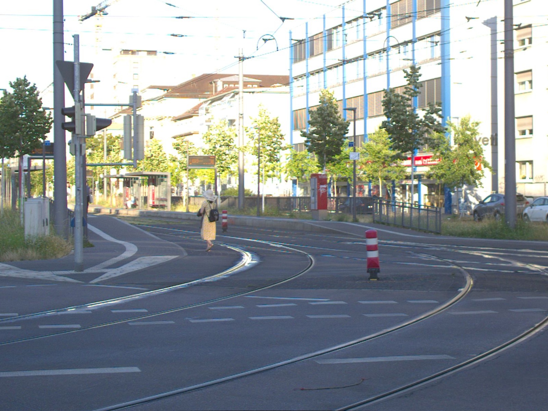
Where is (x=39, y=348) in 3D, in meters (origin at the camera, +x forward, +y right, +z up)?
(11.50, -2.30, -1.39)

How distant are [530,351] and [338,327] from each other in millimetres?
2545

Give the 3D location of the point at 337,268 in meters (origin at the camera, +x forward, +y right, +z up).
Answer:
(22.37, 1.20, -1.18)

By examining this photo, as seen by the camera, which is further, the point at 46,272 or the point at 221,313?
the point at 46,272

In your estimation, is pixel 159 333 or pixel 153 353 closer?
pixel 153 353

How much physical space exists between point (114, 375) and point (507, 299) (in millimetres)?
7614

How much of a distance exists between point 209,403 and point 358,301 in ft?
24.2

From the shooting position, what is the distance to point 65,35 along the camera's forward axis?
33205mm

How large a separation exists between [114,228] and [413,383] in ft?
106

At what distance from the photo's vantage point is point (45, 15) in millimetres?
25765

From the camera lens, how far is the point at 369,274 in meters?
20.6

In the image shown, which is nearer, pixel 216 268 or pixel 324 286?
pixel 324 286

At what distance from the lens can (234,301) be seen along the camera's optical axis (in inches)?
631

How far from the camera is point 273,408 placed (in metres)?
8.32

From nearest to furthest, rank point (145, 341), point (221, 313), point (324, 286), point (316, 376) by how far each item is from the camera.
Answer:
1. point (316, 376)
2. point (145, 341)
3. point (221, 313)
4. point (324, 286)

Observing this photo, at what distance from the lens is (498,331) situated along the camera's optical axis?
493 inches

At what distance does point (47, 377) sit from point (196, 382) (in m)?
1.25

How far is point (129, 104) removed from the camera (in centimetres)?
3587

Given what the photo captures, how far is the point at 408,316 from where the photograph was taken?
13.9 meters

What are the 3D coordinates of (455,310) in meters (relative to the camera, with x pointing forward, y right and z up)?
(14.66, 2.26, -1.30)

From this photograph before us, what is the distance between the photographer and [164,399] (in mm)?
8677

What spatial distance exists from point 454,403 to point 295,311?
20.5ft

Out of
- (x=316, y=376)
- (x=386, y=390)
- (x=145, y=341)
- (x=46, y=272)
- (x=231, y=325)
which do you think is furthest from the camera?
(x=46, y=272)
